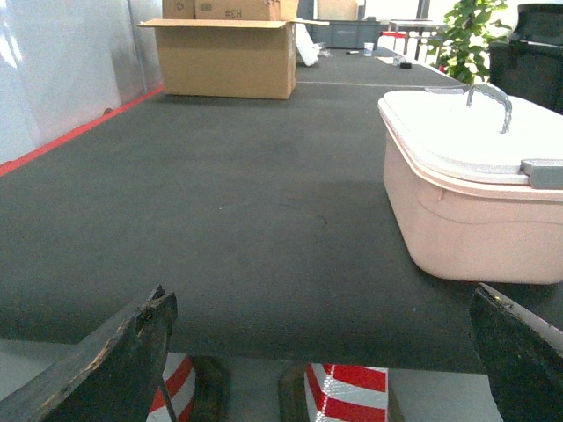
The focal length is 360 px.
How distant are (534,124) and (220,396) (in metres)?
1.067

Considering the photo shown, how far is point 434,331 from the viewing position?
1.248 feet

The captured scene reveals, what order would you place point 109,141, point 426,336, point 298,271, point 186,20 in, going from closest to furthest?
1. point 426,336
2. point 298,271
3. point 109,141
4. point 186,20

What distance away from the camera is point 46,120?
2.830ft

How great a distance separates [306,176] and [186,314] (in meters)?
0.384

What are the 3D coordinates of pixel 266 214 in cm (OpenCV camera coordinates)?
(-3.6, -0.6, 56.8)

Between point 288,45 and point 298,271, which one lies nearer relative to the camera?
point 298,271

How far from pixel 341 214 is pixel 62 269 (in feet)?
1.313

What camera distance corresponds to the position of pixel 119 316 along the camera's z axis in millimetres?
83

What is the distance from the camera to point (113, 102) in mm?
1124

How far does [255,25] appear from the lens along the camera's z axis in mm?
1051

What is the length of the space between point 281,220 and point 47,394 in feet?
1.626

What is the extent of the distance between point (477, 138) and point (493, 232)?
107mm

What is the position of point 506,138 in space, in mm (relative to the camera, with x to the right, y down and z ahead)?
(243, -91, 396)

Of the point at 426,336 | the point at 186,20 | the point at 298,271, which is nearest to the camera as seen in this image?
the point at 426,336

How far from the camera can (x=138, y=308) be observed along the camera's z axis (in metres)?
0.086

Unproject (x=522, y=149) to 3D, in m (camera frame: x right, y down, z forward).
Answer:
(0.239, -0.071, 0.363)

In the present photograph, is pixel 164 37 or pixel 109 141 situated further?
pixel 164 37

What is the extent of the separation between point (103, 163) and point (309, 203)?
1.503 feet

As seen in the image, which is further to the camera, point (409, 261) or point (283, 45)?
point (283, 45)

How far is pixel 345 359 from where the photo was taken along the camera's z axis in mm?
388

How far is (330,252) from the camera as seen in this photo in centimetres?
48.5

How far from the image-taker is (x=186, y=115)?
1063mm
